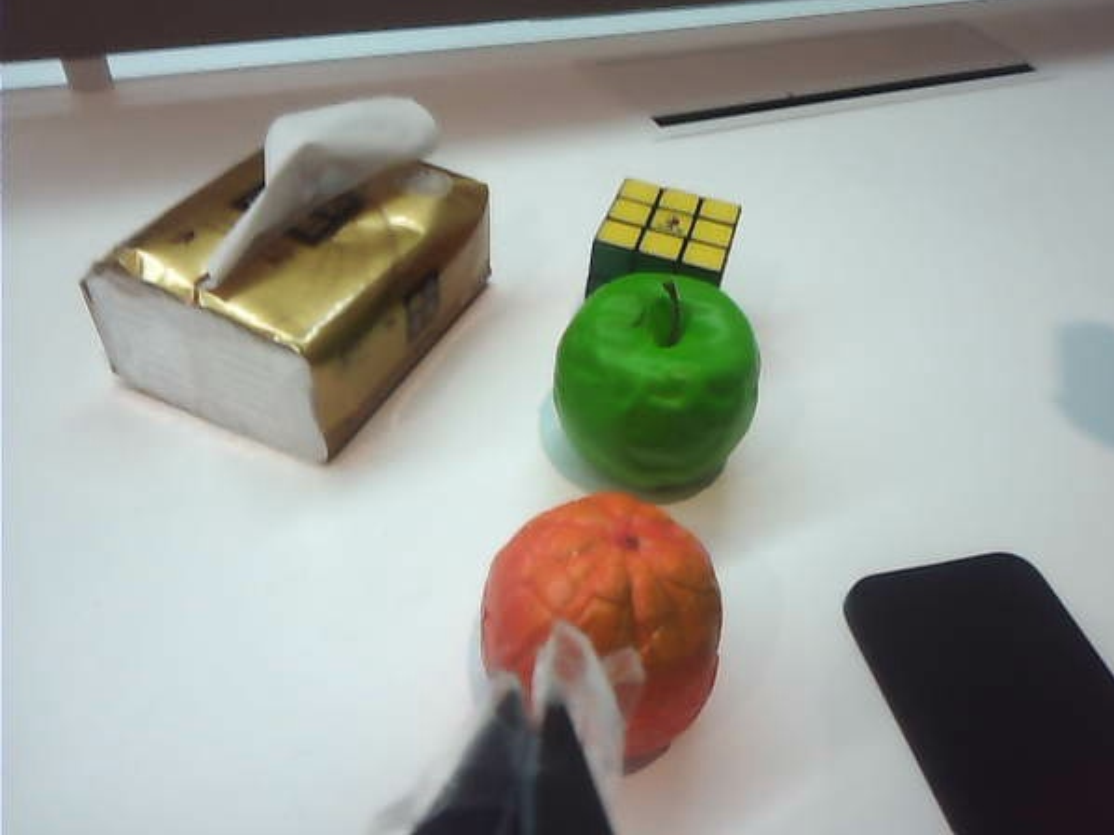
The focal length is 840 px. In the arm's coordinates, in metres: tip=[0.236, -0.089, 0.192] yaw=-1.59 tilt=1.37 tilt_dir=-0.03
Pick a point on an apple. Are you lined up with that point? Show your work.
Apple: at (656, 379)
Going straight down, the gripper lands: below the image
Gap right in the image ≈ 0.029 m
Gap up in the image ≈ 0.175 m
Image right, in the arm's axes = (cos(yaw), sin(yaw)) = (cos(-1.59), sin(-1.59)) = (-0.019, -1.000)
Image up, in the arm's axes = (-sin(yaw), cos(yaw)) = (1.000, -0.019)
Move = gap right * image right + gap up * image up = 0.029 * (-0.019, -1.000) + 0.175 * (1.000, -0.019) = (0.174, -0.032) m
New position = tip + move = (0.236, -0.089) + (0.174, -0.032) = (0.410, -0.121) m
Length of the move = sqrt(0.174^2 + (-0.032)^2) = 0.177 m
Lined up (within 0.02 m)? 0.177 >= 0.02, so no
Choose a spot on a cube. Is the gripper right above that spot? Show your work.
Cube: at (665, 228)
Going straight down, the gripper lands: below the image
Gap right in the image ≈ 0.036 m
Gap up in the image ≈ 0.281 m
Image right, in the arm's axes = (cos(yaw), sin(yaw)) = (cos(-1.59), sin(-1.59)) = (-0.019, -1.000)
Image up, in the arm's axes = (-sin(yaw), cos(yaw)) = (1.000, -0.019)
Move = gap right * image right + gap up * image up = 0.036 * (-0.019, -1.000) + 0.281 * (1.000, -0.019) = (0.280, -0.041) m
New position = tip + move = (0.236, -0.089) + (0.280, -0.041) = (0.516, -0.130) m
Length of the move = sqrt(0.280^2 + (-0.041)^2) = 0.283 m
Lined up (within 0.02 m)? 0.283 >= 0.02, so no
